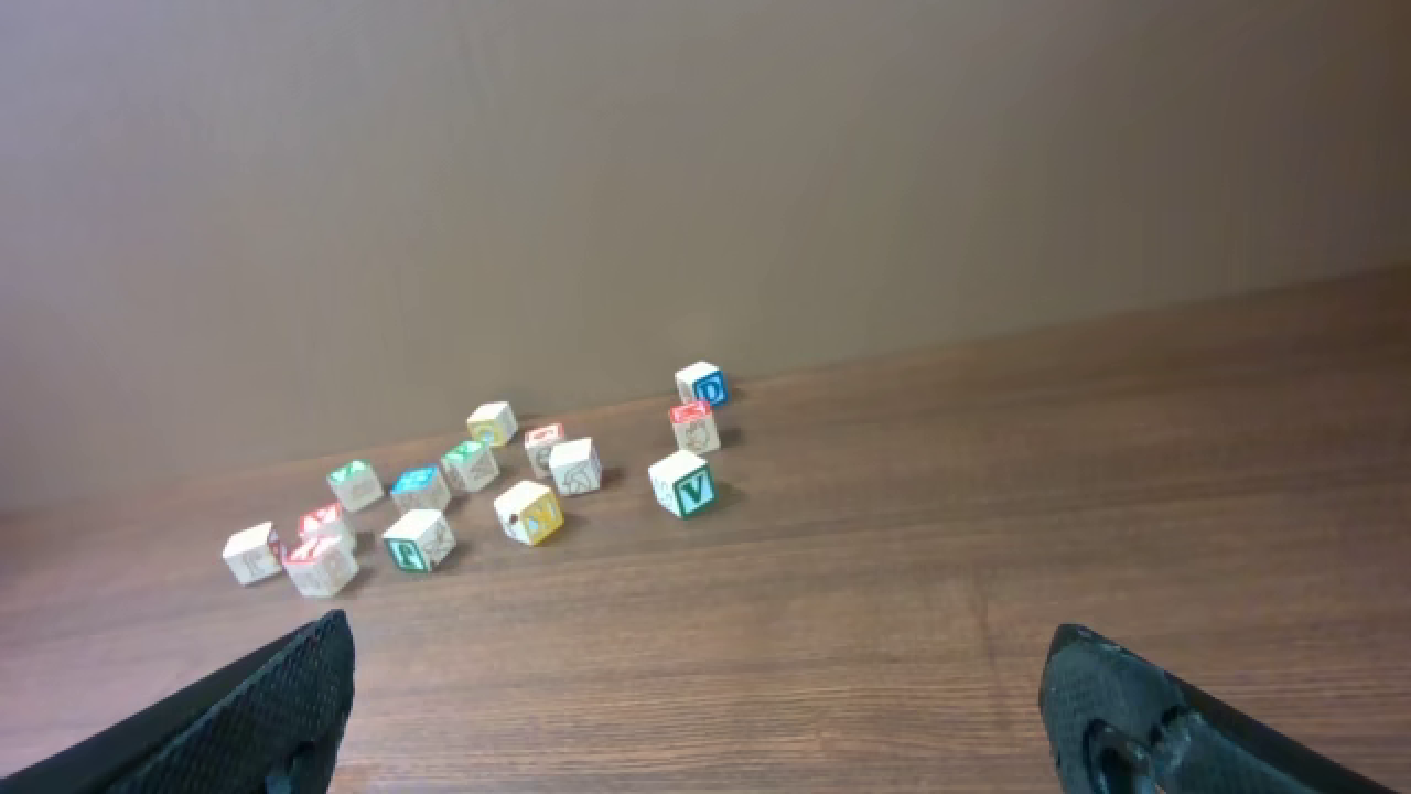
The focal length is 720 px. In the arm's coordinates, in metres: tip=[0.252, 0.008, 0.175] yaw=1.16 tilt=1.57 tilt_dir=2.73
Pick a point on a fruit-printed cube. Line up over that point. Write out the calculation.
Fruit-printed cube: at (525, 506)
Going straight down, the gripper lands: below the picture
Gap right in the picture ≈ -0.152 m
Gap up in the picture ≈ 0.318 m
Picture right, in the arm's axes = (cos(yaw), sin(yaw)) = (cos(1.16), sin(1.16)) = (0.399, 0.917)
Picture up, in the arm's axes = (-sin(yaw), cos(yaw)) = (-0.917, 0.399)
Move = gap right × picture right + gap up × picture up = -0.152 × (0.399, 0.917) + 0.318 × (-0.917, 0.399) = (-0.352, -0.013) m
New position = tip + move = (0.252, 0.008) + (-0.352, -0.013) = (-0.100, -0.005) m
Length of the move = √((-0.352)² + (-0.013)²) = 0.352 m
Already lined up (within 0.02 m)? 0.352 ≥ 0.02, so no
